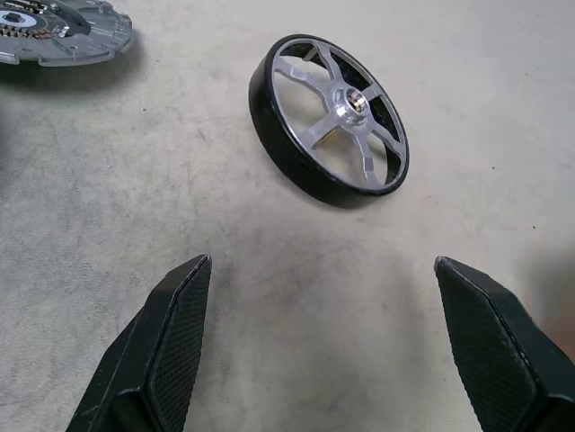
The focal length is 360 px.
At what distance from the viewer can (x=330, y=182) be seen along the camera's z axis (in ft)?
0.450

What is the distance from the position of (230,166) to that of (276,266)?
4.3 centimetres

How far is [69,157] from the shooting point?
11.6 cm

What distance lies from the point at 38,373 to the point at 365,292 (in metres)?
0.105

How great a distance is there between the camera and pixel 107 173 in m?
0.118

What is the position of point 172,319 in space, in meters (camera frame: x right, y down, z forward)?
(-0.022, 0.021, 0.072)

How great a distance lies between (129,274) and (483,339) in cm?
9.5

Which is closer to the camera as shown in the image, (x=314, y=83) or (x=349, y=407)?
(x=349, y=407)

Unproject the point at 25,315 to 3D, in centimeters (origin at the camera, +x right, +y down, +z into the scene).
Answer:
(-6.8, 2.6, 9.2)

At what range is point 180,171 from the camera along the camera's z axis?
5.12 inches

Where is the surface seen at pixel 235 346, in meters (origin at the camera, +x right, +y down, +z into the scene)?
(-0.015, 0.041, 0.110)

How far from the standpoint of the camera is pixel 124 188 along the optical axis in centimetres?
11.8

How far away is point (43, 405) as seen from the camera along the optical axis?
0.085m

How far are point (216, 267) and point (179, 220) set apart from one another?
0.067ft

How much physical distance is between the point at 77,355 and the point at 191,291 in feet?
0.128

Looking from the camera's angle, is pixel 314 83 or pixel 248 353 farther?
pixel 314 83

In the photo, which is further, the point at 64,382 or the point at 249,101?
the point at 249,101

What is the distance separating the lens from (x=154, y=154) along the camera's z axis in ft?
0.423

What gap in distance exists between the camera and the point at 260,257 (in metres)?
0.127

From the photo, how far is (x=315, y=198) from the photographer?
0.147m

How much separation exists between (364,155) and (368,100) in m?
0.031
